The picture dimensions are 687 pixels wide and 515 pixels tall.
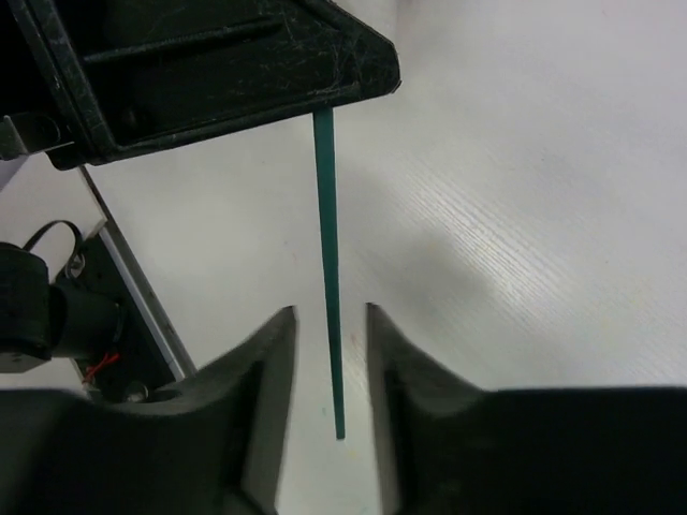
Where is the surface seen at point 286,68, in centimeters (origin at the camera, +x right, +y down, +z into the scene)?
(-1.6, -5.2, 11.4)

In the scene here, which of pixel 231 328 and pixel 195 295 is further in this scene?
pixel 195 295

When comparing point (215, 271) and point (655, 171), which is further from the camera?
point (215, 271)

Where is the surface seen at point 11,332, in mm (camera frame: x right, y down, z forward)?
(-228, 49, 286)

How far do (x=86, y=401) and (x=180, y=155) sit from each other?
0.43 metres

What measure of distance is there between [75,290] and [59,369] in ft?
0.42

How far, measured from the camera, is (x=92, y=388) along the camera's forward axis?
0.39m

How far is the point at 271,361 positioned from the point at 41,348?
0.992 ft

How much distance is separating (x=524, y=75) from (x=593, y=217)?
0.376ft

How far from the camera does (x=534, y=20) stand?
1.005 feet

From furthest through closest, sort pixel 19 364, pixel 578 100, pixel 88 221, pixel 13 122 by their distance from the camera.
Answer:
pixel 88 221 > pixel 19 364 > pixel 578 100 > pixel 13 122

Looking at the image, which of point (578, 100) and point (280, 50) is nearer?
point (280, 50)

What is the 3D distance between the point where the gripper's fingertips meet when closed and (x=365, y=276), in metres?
0.17

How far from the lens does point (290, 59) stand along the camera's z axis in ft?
0.37

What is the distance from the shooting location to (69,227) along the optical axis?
1.528ft

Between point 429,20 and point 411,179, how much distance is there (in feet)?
0.45

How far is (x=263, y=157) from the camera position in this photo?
0.38 metres

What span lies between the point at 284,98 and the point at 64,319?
32.2cm

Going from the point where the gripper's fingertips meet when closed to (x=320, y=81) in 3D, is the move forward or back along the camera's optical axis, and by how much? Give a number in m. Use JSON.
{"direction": "back", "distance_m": 0.033}

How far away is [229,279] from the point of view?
0.37 meters

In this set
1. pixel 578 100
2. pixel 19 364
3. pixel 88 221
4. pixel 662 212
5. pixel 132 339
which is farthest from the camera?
pixel 88 221

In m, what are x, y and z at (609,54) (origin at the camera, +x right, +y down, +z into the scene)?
(0.176, -0.138, 0.280)

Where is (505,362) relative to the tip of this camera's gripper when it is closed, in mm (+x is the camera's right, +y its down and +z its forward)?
(105, 44, 116)

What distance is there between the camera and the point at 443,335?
0.28 m

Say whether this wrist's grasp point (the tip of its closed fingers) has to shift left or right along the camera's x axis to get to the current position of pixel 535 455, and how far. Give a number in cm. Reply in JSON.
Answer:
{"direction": "right", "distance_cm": 1.9}

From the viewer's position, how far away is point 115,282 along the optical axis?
41.1cm

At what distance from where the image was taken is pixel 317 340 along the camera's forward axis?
1.051ft
